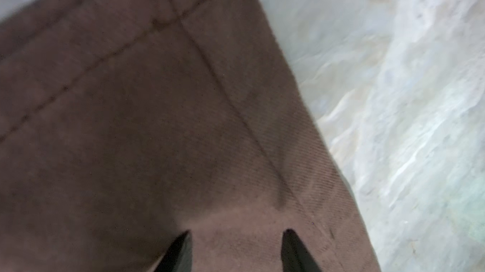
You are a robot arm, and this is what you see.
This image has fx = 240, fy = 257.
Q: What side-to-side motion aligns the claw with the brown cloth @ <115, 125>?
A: 1.4 in left
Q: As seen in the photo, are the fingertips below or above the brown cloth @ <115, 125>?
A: below
